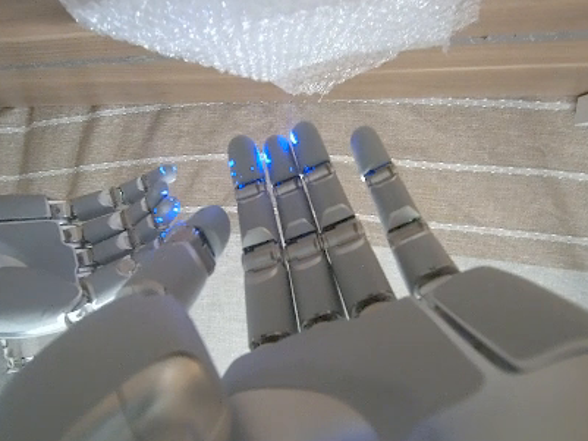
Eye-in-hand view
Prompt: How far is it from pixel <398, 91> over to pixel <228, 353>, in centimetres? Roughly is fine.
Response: Estimated: 65 cm.

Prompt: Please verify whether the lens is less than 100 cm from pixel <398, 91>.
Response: yes

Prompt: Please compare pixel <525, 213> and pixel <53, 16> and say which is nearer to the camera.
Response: pixel <53, 16>

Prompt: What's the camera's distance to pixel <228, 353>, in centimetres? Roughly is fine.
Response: The camera is 78 cm from pixel <228, 353>.

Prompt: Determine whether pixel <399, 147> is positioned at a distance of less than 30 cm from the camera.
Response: no

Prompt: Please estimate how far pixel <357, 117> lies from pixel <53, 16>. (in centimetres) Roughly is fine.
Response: Roughly 49 cm.

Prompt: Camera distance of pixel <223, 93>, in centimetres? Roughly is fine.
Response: Its depth is about 62 cm.

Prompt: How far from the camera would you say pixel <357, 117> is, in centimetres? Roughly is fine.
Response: Maybe 66 cm.

